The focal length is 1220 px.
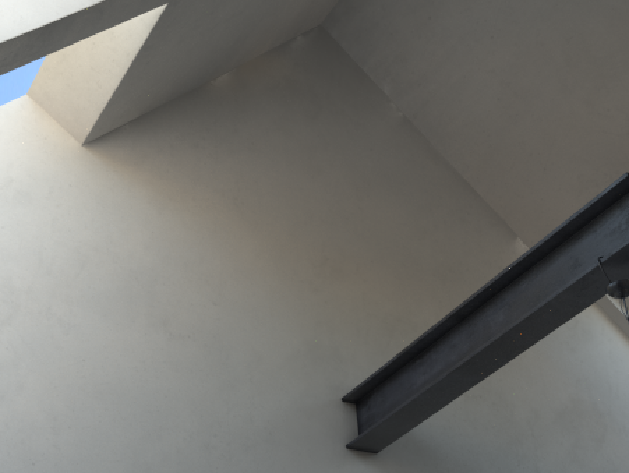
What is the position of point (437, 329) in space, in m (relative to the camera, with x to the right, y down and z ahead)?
(0.41, 0.32, 4.16)

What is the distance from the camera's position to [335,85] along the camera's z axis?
18.0 ft

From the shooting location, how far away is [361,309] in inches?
192

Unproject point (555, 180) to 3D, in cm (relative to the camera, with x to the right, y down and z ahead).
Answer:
(104, -23, 536)

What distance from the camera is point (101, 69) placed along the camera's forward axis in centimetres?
432

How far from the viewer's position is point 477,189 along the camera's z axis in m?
5.61

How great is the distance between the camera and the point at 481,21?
520 cm

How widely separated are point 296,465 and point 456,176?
1.82 meters

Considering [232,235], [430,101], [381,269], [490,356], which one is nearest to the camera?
[490,356]

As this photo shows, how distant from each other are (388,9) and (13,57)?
2.33 metres

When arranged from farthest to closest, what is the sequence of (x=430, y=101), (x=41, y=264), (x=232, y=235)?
(x=430, y=101) > (x=232, y=235) > (x=41, y=264)

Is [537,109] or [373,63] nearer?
[537,109]

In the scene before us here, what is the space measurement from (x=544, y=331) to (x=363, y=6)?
7.15ft

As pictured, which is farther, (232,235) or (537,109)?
(537,109)

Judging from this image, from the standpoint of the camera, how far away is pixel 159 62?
444cm

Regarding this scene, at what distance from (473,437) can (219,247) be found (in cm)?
125

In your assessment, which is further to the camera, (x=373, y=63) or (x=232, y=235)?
(x=373, y=63)

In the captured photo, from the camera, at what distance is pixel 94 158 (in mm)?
4590

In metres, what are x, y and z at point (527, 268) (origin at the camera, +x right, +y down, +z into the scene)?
(0.67, 0.10, 3.86)

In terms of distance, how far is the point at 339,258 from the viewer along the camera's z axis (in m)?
4.96

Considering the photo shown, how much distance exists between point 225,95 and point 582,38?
1.45 meters

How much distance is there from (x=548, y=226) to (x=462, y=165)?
0.47 m

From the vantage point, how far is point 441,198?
5469 mm
